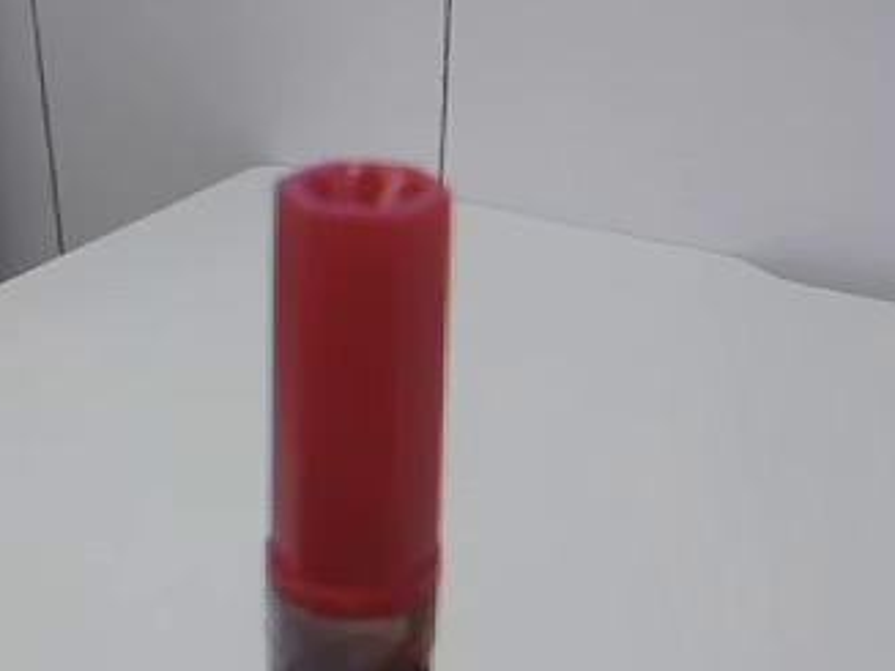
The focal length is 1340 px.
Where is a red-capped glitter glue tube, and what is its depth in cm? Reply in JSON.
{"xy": [362, 231], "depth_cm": 9.0}
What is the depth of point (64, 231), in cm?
128.8
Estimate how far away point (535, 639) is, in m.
0.566
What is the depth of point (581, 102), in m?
0.945
